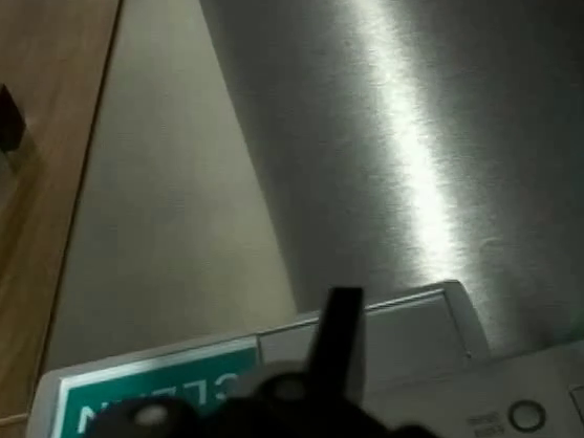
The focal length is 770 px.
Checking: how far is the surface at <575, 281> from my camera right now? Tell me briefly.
The depth is 320 mm.

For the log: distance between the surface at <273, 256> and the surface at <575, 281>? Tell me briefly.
Just about 141 mm.

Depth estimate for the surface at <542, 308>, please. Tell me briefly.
The surface at <542, 308> sits about 311 mm away.

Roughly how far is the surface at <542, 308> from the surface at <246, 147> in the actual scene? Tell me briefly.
Best guess: 211 mm.

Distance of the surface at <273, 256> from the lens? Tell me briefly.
Approximately 372 mm.

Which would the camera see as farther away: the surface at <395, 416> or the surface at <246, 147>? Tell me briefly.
The surface at <246, 147>.

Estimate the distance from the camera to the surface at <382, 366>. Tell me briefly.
Roughly 300 mm.

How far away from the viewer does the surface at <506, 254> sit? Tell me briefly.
Approximately 342 mm.

